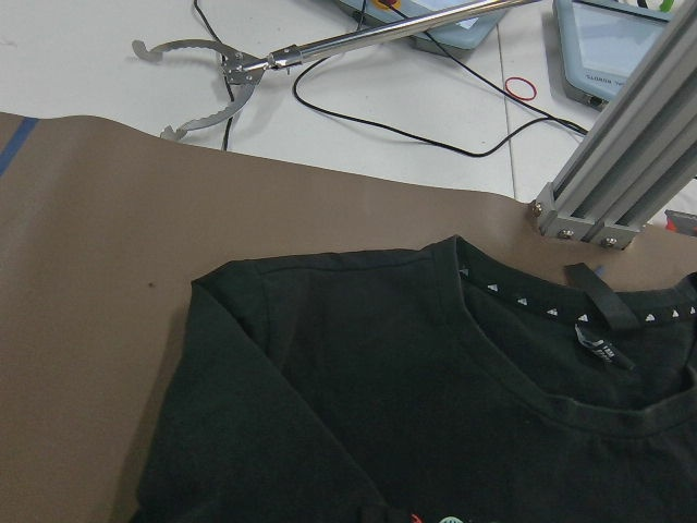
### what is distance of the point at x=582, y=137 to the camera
595 mm

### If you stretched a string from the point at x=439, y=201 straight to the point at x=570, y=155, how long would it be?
290 mm

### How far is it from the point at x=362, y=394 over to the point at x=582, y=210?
192 mm

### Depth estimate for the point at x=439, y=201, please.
368 mm

